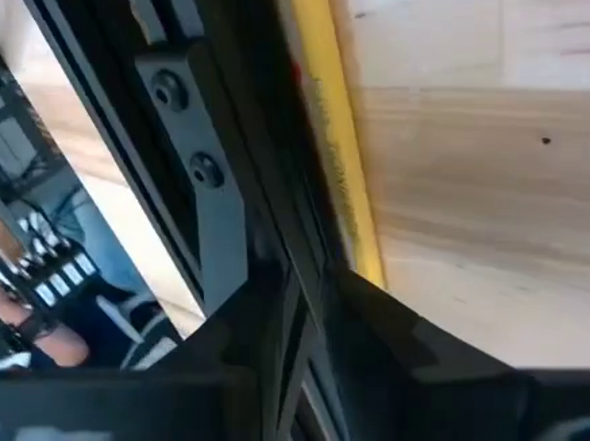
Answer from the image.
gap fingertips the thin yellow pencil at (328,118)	4.1 centimeters.
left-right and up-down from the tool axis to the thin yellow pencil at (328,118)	Right: 0.6 centimeters and up: 3.8 centimeters.
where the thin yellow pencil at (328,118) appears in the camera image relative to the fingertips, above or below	Above.
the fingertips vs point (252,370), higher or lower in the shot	Higher.
